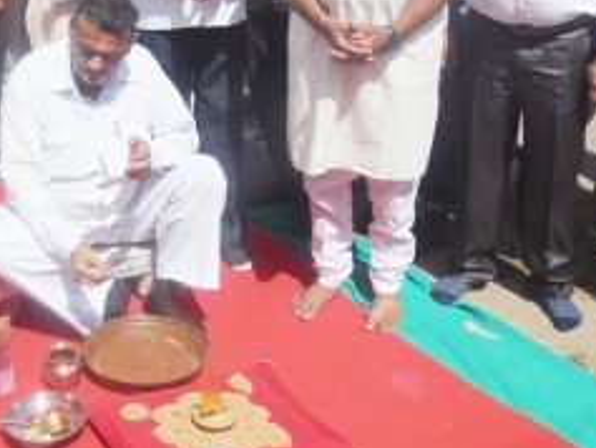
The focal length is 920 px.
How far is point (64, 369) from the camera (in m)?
3.187
